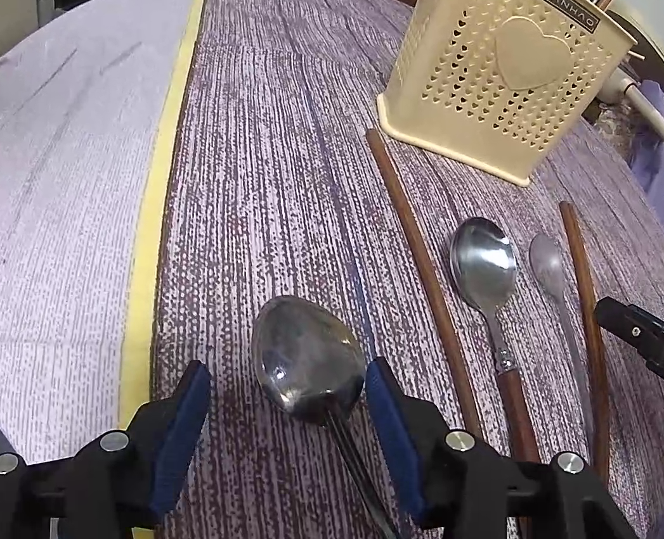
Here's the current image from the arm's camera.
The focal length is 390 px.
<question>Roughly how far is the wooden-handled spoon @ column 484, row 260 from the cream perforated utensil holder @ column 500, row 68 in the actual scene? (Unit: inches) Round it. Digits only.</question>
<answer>5</answer>
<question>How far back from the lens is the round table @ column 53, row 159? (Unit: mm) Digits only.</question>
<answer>159</answer>
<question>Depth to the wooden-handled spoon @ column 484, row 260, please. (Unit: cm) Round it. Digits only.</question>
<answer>18</answer>
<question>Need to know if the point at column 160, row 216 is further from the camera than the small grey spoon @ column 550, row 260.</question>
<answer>No.</answer>
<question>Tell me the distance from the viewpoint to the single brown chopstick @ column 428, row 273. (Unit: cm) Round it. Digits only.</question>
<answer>19</answer>
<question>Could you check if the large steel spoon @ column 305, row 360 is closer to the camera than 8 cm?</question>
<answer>No.</answer>
